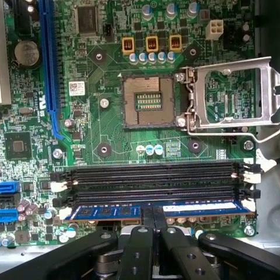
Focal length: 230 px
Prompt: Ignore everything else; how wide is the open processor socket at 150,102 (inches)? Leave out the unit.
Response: 1.6

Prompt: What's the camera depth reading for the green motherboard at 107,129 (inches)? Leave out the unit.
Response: 7.5

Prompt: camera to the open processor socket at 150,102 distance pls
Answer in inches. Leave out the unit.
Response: 7.3

